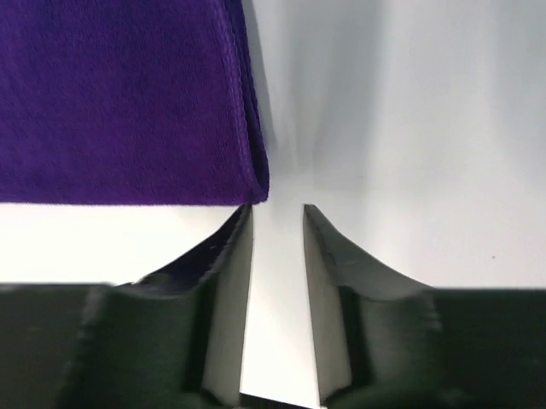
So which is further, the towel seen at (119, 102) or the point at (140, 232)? The point at (140, 232).
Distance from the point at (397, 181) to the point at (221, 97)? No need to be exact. Just about 9 centimeters.
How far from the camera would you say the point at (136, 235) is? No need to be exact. Around 22 centimeters.
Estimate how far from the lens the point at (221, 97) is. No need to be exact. The camera is 15 centimeters from the point at (221, 97).
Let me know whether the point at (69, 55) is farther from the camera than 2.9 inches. Yes.
